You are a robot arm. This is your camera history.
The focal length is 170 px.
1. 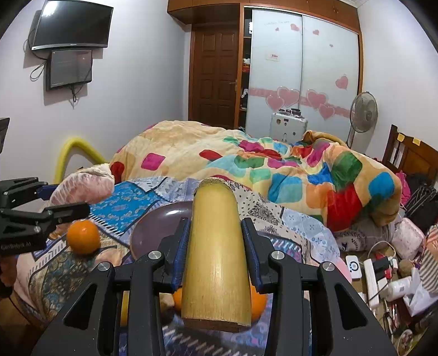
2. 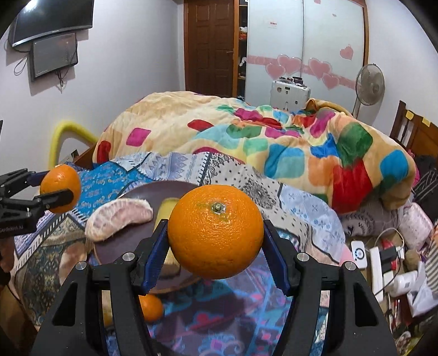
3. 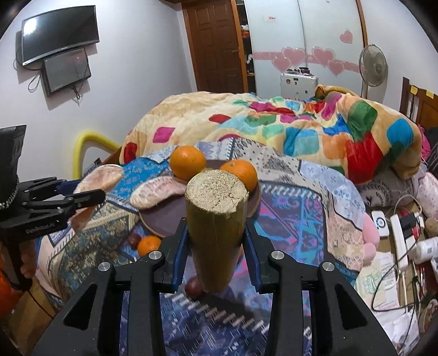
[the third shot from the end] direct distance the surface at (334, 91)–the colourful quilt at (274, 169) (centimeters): 174.5
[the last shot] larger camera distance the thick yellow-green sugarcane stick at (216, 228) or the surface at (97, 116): surface at (97, 116)
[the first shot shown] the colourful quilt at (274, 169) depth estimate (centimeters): 61.6
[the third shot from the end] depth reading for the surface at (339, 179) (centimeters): 54.4
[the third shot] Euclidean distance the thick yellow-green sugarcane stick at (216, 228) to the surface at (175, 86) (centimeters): 255.2
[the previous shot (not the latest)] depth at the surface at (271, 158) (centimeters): 47.6
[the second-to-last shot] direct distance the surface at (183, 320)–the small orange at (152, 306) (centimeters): 3.8
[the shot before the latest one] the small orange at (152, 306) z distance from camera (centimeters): 12.5
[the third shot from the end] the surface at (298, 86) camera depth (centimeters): 163.1
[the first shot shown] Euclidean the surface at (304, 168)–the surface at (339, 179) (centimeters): 23.9
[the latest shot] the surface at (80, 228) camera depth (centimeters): 14.8
